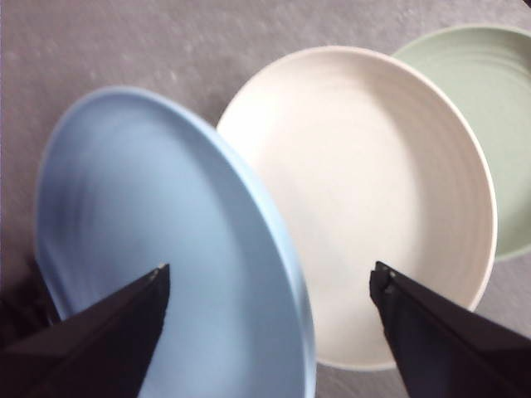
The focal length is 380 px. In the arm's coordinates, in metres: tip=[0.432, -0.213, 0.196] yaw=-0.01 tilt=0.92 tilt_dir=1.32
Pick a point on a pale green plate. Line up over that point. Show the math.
Pale green plate: pixel (489, 99)
Going straight down, the gripper lands at: (246, 302)
Error right in the picture ≈ 0.213 m
Error up in the picture ≈ 0.196 m
Picture right, in the arm's axes = (cos(yaw), sin(yaw)) = (cos(-0.01), sin(-0.01)) = (1.000, -0.010)
Picture up, in the arm's axes = (-sin(yaw), cos(yaw)) = (0.010, 1.000)
Move = error right × picture right + error up × picture up = 0.213 × (1.000, -0.010) + 0.196 × (0.010, 1.000) = (0.215, 0.194) m
Goal = tip + move = (0.432, -0.213) + (0.215, 0.194) = (0.647, -0.019) m
Distance to move = √(0.215² + 0.194²) = 0.290 m
Lined up to begin with (within 0.02 m)? 0.290 ≥ 0.02, so no
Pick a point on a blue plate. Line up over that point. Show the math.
Blue plate: pixel (166, 240)
Going straight down, the gripper lands at: (246, 302)
Error right in the picture ≈ -0.037 m
Error up in the picture ≈ 0.037 m
Picture right, in the arm's axes = (cos(yaw), sin(yaw)) = (cos(-0.01), sin(-0.01)) = (1.000, -0.010)
Picture up, in the arm's axes = (-sin(yaw), cos(yaw)) = (0.010, 1.000)
Move = error right × picture right + error up × picture up = -0.037 × (1.000, -0.010) + 0.037 × (0.010, 1.000) = (-0.037, 0.037) m
Goal = tip + move = (0.432, -0.213) + (-0.037, 0.037) = (0.395, -0.176) m
Distance to move = √((-0.037)² + 0.037²) = 0.052 m
Lined up to begin with (within 0.02 m)? 0.052 ≥ 0.02, so no
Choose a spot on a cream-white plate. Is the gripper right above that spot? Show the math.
Cream-white plate: pixel (365, 199)
Going straight down, the gripper lands at: (246, 302)
Error right in the picture ≈ 0.080 m
Error up in the picture ≈ 0.078 m
Picture right, in the arm's axes = (cos(yaw), sin(yaw)) = (cos(-0.01), sin(-0.01)) = (1.000, -0.010)
Picture up, in the arm's axes = (-sin(yaw), cos(yaw)) = (0.010, 1.000)
Move = error right × picture right + error up × picture up = 0.080 × (1.000, -0.010) + 0.078 × (0.010, 1.000) = (0.081, 0.077) m
Goal = tip + move = (0.432, -0.213) + (0.081, 0.077) = (0.513, -0.136) m
Distance to move = √(0.081² + 0.077²) = 0.112 m
Lined up (within 0.02 m)? 0.112 ≥ 0.02, so no
